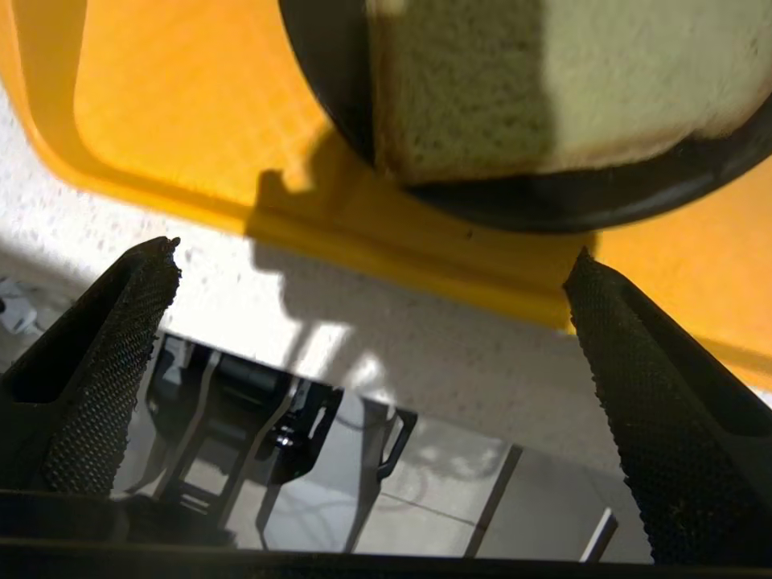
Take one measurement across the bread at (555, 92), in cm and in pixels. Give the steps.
True span ≈ 12.7 cm
Edge pixels: (372, 92), (769, 92)
Span in pixels = 769 − 372 = 397 px
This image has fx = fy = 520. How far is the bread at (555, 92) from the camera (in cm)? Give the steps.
Distance from the camera = focal length × true span / span in pixels = 520 × 12.7 / 397 = 16.6 cm
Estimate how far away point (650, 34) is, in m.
0.164
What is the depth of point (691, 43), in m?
0.163
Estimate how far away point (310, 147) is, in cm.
20.2
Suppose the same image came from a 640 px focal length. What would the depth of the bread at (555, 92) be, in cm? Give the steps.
Distance from the camera = focal length × true span / span in pixels = 640 × 12.7 / 397 = 20.5 cm
